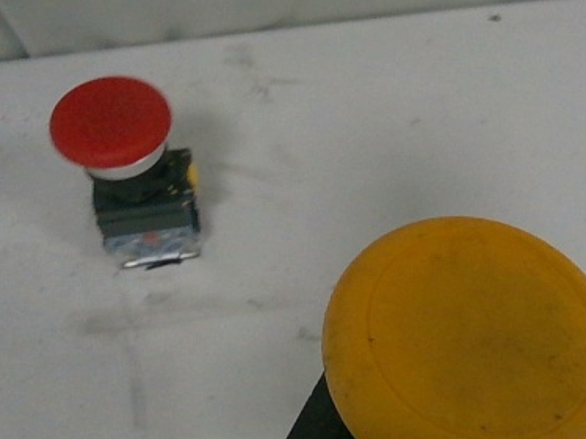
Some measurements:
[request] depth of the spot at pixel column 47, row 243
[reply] 27.5 cm.
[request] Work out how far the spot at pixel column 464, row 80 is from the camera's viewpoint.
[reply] 32.0 cm.
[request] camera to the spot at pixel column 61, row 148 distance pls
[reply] 21.0 cm.
